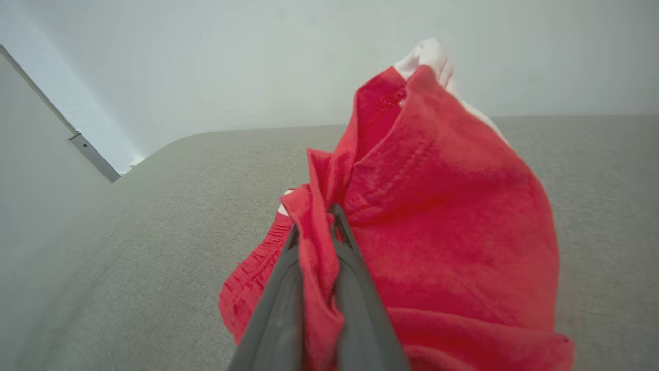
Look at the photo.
From the viewpoint of this shot, is the point at 605,196 under 0.08 meters away? Reply YES or NO. NO
Could you estimate how far the point at 74,115 is from the camera (meters)? Digits only. 0.813
Range to the point at 603,343 (meters)? Digits only. 0.124
What is the distance between the camera and the point at 437,27 (meters)? Digits only. 0.396
What is the distance between the camera and the point at 132,93 (meters)? Digits only. 0.782
What's the camera depth reading for the point at 161,289 (meters)? Digits only. 0.247
What's the straight distance from the point at 132,93 over to the point at 605,196 (meters)? Digits only. 1.100
